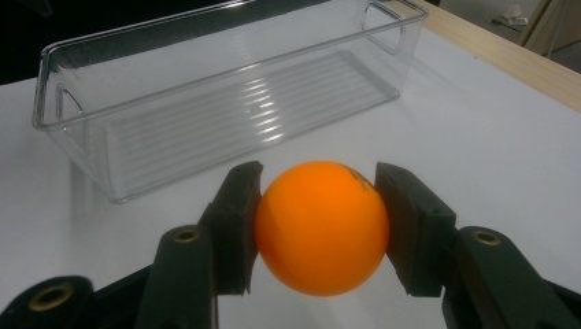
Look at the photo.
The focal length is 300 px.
If the tray near (171, 92) stays put, which way does the orange ball go to reach it, right or left?
Left.
Up or down in the image: which way must the orange ball move to reach the tray near (171, 92)?
Up.
Against the tray near (171, 92), is the orange ball nearer to or farther from the camera? Reply closer or farther.
Closer.
Please say whether the orange ball is narrow enough for gripper fingers that open to 7 centimetres.
Yes.
